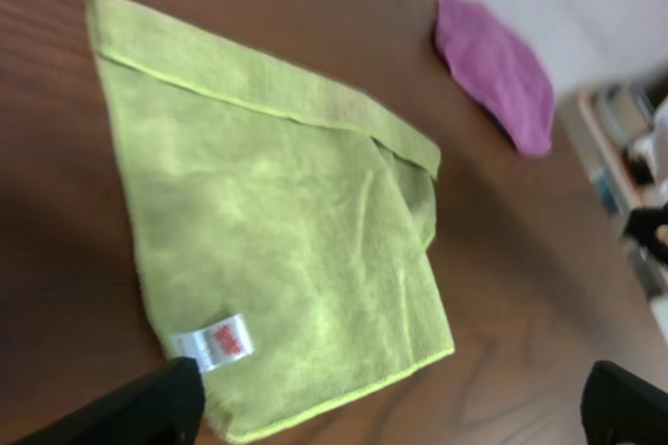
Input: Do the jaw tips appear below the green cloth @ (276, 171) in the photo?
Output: Yes.
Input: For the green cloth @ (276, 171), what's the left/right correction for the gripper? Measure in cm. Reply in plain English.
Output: To line the gripper up with the green cloth @ (276, 171), it needs to move 7.5 cm left.
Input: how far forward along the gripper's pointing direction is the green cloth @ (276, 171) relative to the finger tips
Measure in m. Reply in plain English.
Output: The axial distance from the jaws to the green cloth @ (276, 171) is 0.199 m.
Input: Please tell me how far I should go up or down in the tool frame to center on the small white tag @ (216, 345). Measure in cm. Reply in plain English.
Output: The up/down move of the end effector in its own frame that lines it up with the small white tag @ (216, 345) is 7.0 cm down.
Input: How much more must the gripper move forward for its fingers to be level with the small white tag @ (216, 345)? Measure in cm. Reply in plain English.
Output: The along-axis distance from the fingertips to the small white tag @ (216, 345) works out to 9.1 cm.
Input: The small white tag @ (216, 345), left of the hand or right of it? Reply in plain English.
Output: Measured against the claw, the small white tag @ (216, 345) lies left.
